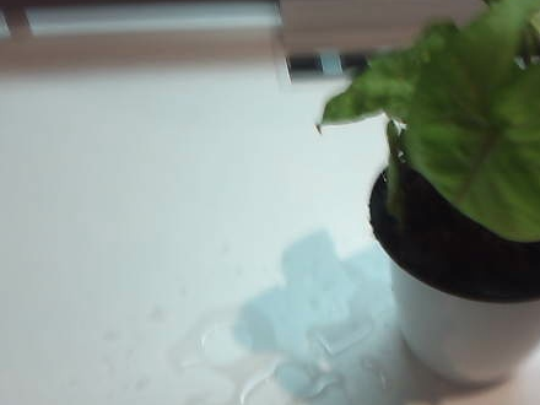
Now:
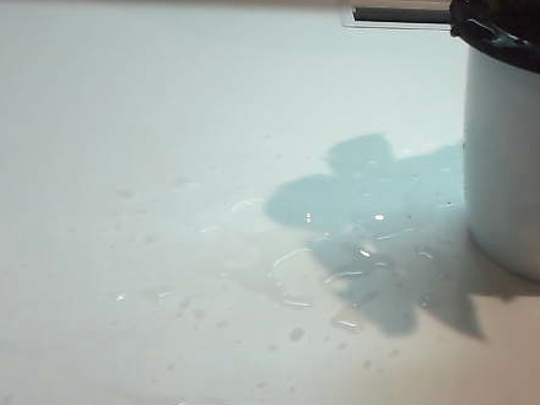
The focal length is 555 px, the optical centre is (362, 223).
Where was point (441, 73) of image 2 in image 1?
[375, 143]
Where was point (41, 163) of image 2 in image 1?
[27, 304]
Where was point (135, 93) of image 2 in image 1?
[97, 203]
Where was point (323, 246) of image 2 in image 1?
[285, 368]
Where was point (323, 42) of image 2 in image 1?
[265, 112]
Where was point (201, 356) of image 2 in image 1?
out of view
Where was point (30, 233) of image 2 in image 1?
[34, 388]
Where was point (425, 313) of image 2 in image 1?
out of view
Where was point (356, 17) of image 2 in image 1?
[293, 74]
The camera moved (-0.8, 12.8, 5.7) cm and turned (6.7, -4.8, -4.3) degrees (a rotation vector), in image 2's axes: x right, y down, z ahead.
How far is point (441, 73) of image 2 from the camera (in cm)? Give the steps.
Same point in image 1: (375, 143)
Lens distortion: small
With the camera's turn undone = (375, 143) rotated by (-6.7, 4.8, 4.3) degrees = (425, 211)
Disparity in y = 211 - 73 = 138 px
Pixels from centre = 211 - 223 = -12 px
Depth = (focal length · move down - pixels from centre · move ahead) / disparity = (555 · 12.8 - (-12) · 5.7) / 138 = (7104 - (-68.4)) / 138 = 7172.4 / 138 = 52.0 cm
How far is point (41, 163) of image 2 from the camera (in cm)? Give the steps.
Same point in image 1: (27, 304)
Lens distortion: small
With the camera's turn undone = (27, 304) rotated by (-6.7, 4.8, 4.3) degrees = (74, 343)
Disparity in y = 343 - 163 = 180 px
Pixels from centre = 343 - 223 = 120 px
Depth = (focal length · move down - pixels from centre · move ahead) / disparity = (555 · 12.8 - 120 · 5.7) / 180 = (7104 - 684) / 180 = 6420 / 180 = 35.7 cm
